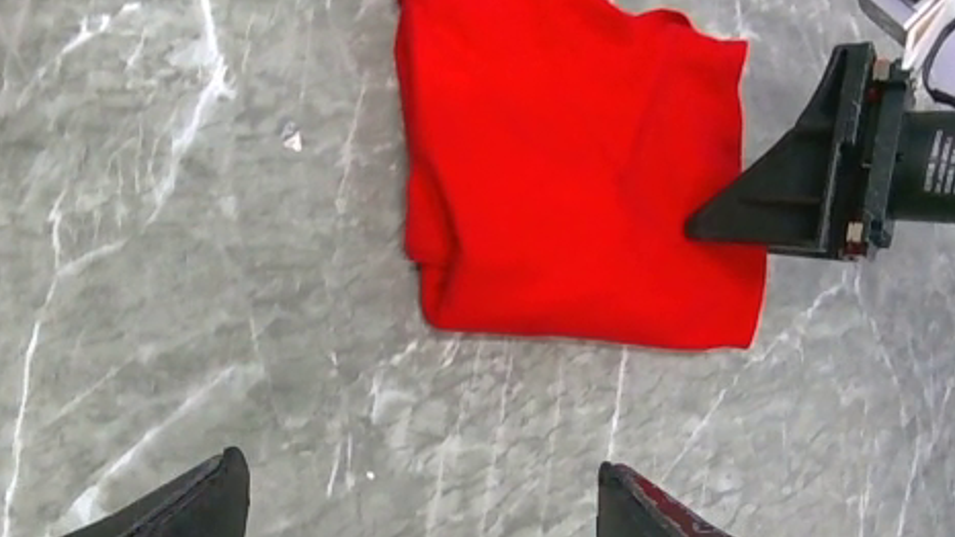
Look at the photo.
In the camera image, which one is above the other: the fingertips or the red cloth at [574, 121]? the red cloth at [574, 121]
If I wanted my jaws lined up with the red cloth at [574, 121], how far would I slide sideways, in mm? right: 66 mm
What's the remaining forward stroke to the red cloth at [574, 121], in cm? 28.9 cm
